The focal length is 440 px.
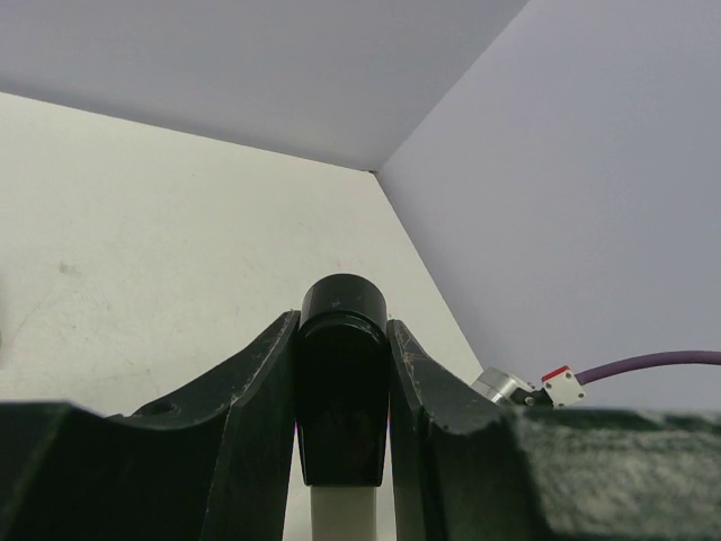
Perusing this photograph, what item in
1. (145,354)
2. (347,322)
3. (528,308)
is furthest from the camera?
(528,308)

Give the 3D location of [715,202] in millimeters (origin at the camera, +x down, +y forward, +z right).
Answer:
(-100, 600, 490)

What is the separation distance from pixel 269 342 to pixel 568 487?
0.09 m

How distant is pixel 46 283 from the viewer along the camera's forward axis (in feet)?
1.41

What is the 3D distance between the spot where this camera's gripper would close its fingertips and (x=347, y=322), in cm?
3.3

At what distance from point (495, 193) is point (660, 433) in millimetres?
844

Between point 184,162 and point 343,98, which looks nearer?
point 184,162

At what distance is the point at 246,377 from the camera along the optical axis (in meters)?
0.09

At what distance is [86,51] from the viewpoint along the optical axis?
0.55 metres

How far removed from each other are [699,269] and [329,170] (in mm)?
635

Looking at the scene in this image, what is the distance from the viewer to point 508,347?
31.94 inches

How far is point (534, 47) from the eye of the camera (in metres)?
0.77

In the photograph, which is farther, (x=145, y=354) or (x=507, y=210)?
(x=507, y=210)

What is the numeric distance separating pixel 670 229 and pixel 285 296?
0.56 m

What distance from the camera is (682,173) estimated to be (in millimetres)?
625

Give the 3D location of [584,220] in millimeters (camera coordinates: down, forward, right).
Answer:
(-90, 719, 369)

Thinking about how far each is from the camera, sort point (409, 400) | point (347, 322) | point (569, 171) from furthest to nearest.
1. point (569, 171)
2. point (347, 322)
3. point (409, 400)

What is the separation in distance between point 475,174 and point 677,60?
1.124ft

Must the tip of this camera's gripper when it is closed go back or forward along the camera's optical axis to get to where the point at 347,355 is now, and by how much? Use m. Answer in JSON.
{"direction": "back", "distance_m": 0.044}

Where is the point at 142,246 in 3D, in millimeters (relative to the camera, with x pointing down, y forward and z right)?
(-35, 522, -255)

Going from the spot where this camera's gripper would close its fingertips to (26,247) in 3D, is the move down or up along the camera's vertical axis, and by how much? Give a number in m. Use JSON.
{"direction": "up", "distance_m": 0.045}

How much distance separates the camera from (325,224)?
30.31 inches

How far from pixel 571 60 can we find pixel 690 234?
0.34 metres

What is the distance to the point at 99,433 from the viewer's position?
3.2cm

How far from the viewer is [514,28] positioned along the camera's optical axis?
794 mm

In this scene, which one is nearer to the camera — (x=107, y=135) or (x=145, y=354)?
(x=145, y=354)

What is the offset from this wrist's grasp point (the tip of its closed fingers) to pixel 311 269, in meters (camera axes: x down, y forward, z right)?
(-0.026, 0.531, -0.067)
